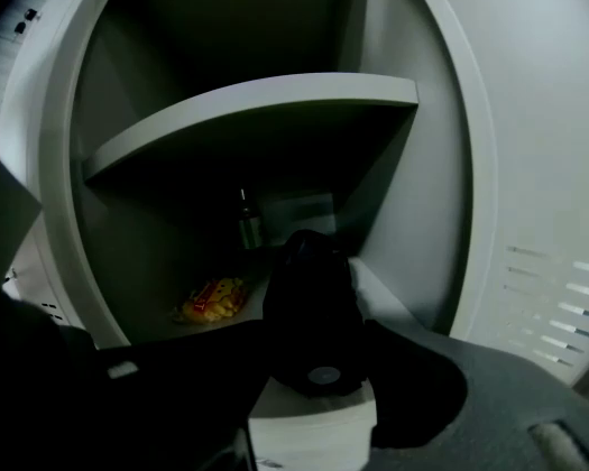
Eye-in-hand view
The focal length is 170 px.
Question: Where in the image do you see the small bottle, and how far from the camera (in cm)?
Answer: (249, 221), 40.9 centimeters

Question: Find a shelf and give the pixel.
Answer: (263, 104)

